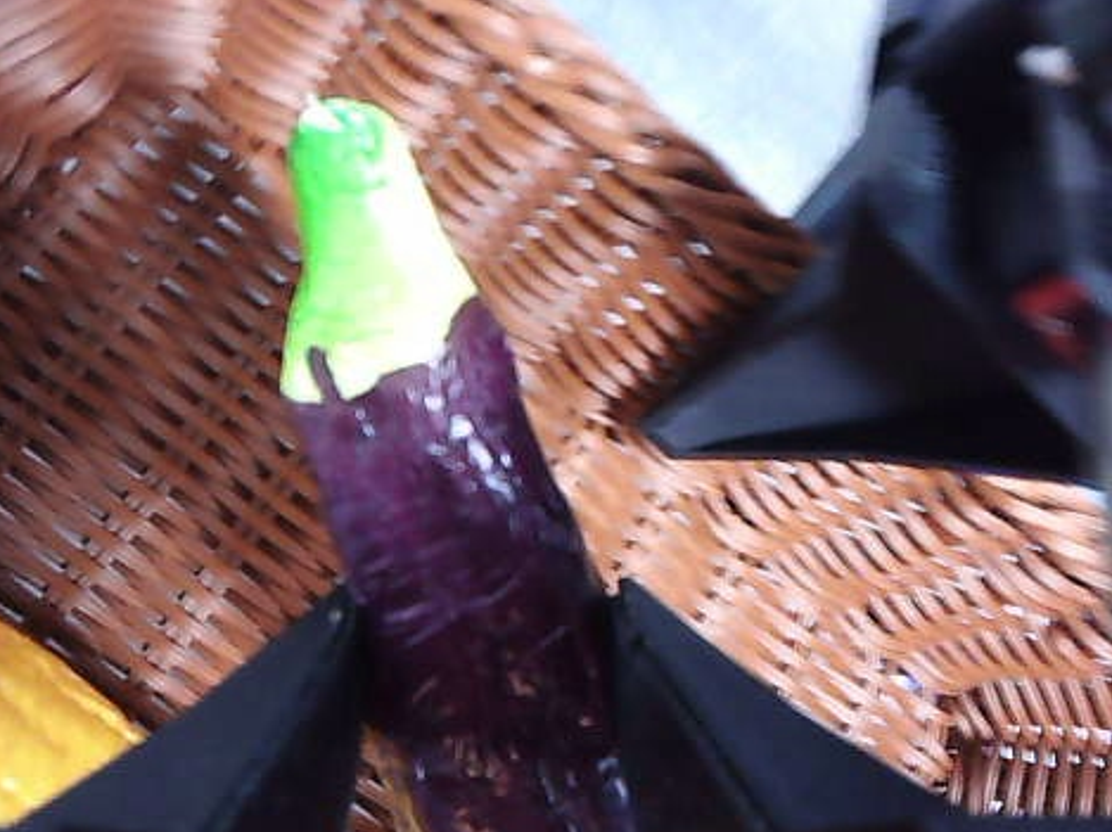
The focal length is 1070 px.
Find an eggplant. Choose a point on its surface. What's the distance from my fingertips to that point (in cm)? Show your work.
Where the fingertips would meet: at (486, 617), depth ~ 13.3 cm
Eggplant: at (473, 581), depth ~ 11.6 cm
Forward = object depth - fingertip depth = 11.6 - 13.3 = -1.7 cm
Right of the fingertips ~ -0.1 cm
Down from the fingertips ~ -0.7 cm
Straight-line distance = sqrt(forward**2 + right**2 + down**2) = sqrt((-1.7)**2 + (-0.1)**2 + (-0.7)**2) = 1.8 cm
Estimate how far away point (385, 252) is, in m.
0.117
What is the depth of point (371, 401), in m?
0.115
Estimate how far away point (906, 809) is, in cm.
7.8
